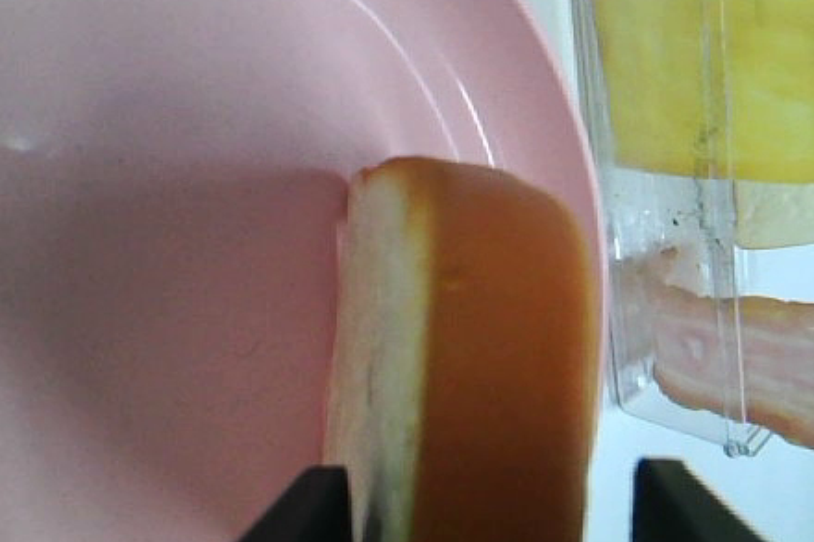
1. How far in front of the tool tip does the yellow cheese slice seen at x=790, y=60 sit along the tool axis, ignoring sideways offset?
159 mm
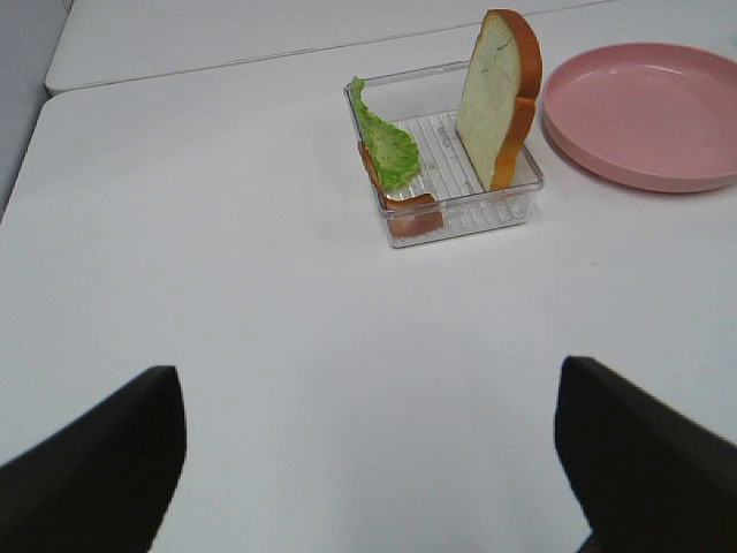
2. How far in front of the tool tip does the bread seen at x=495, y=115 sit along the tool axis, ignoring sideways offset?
379 mm
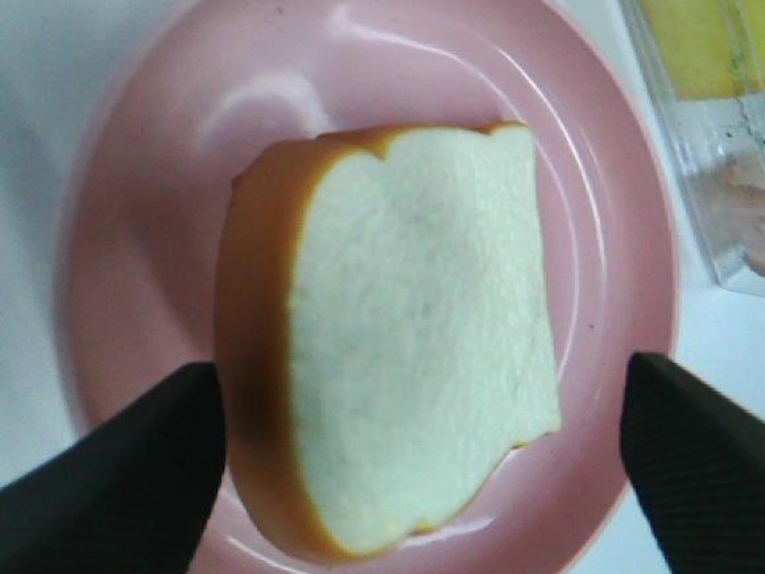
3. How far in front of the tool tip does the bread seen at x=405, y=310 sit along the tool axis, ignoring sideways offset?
34 mm
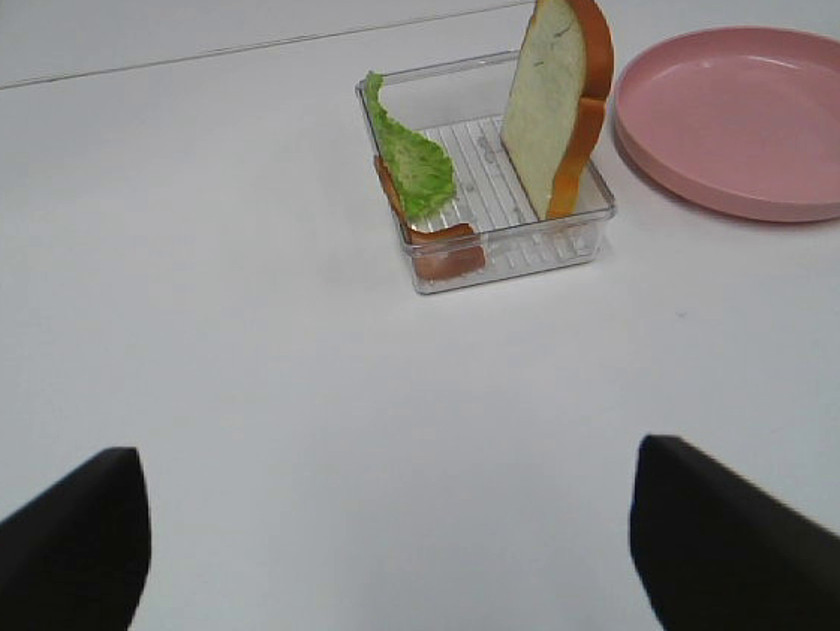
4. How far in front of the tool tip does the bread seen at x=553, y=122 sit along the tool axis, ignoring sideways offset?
379 mm
